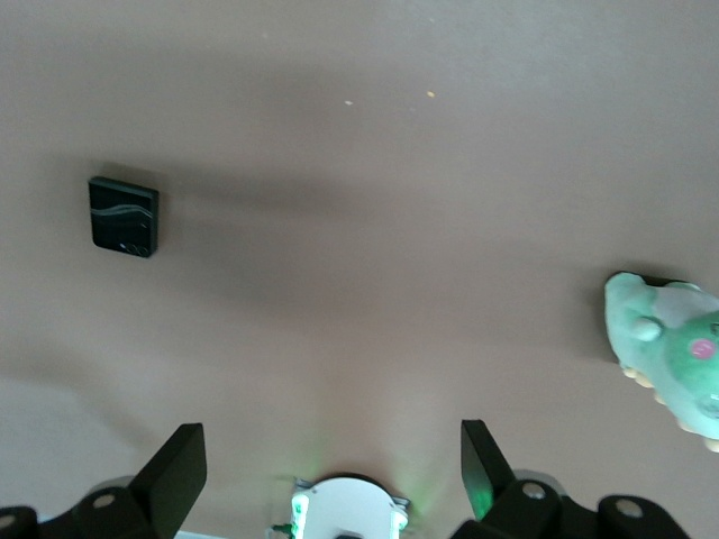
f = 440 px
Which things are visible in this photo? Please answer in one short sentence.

The photo shows a small black box-like object, a green plush toy and parts of a gripper on a plain, pale surface.

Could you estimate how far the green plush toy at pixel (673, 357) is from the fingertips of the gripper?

14.6in from the fingertips.

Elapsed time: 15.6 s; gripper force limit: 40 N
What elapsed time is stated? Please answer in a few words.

15.6 s

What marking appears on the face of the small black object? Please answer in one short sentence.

It bears pale, wavy lines running across its face.

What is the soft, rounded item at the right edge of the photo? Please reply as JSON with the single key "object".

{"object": "plush toy"}

